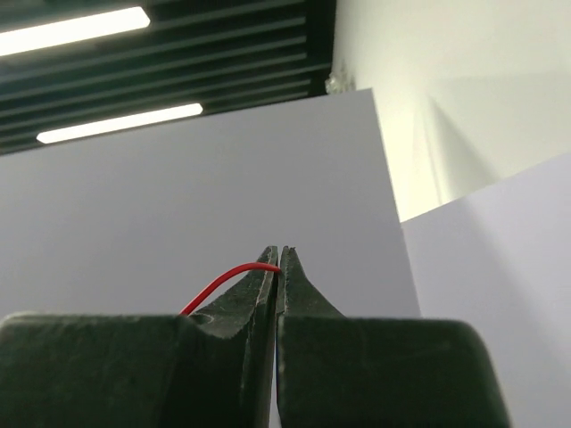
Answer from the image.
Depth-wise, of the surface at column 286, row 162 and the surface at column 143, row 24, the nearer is the surface at column 286, row 162.
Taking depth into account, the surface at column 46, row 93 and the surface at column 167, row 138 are 208.3cm apart.
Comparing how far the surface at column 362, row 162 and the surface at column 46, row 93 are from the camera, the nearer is the surface at column 362, row 162.
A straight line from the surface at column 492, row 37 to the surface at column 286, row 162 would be 43.1cm long.
